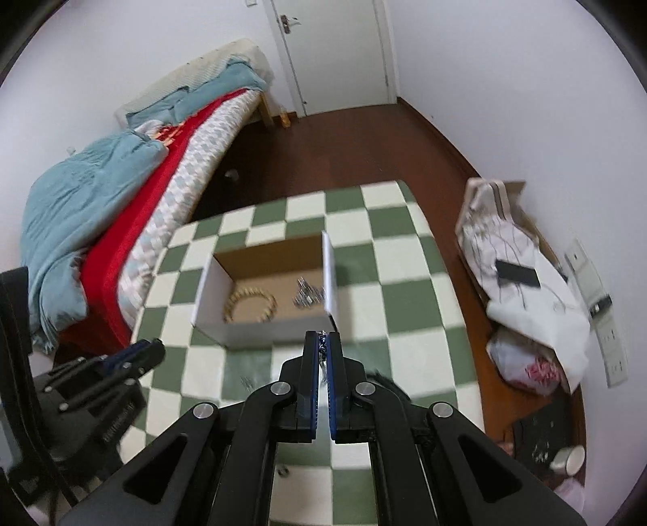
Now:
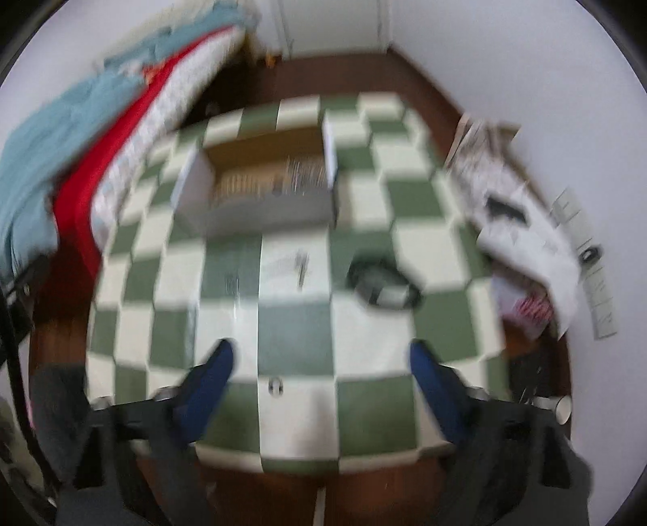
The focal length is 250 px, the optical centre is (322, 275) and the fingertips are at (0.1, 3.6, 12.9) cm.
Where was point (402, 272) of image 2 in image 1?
[395, 382]
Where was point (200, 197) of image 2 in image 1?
[217, 308]
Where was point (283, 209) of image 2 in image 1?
[289, 329]
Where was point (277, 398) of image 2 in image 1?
[284, 478]
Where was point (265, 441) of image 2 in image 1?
[273, 508]
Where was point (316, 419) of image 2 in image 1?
[315, 496]
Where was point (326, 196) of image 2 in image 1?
[325, 320]
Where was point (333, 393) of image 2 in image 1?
[329, 479]
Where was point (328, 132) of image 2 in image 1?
[326, 251]
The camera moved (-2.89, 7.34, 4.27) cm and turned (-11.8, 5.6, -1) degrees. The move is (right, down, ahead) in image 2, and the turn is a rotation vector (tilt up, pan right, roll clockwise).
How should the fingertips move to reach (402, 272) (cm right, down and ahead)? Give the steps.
Match in image 1: (395, 382)
Lens distortion: too large to triangulate
Depth by eye ≈ 24.2 cm
Right of the camera ≈ 8.1 cm
Down from the camera ≈ -0.2 cm
From the fingertips = (right, down, depth) - fingertips = (8.1, -0.2, 24.2) - (0.1, 3.6, 12.9) = (8.0, -3.8, 11.3) cm
If I closed now, would that point be between the fingertips? no
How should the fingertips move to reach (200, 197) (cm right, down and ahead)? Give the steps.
Match in image 1: (217, 308)
Lens distortion: too large to triangulate
Depth by eye ≈ 28.6 cm
Right of the camera ≈ -15.8 cm
Down from the camera ≈ -10.1 cm
From the fingertips = (right, down, depth) - fingertips = (-15.8, -10.1, 28.6) - (0.1, 3.6, 12.9) = (-15.9, -13.7, 15.7) cm
If I closed now, would that point be between the fingertips? no
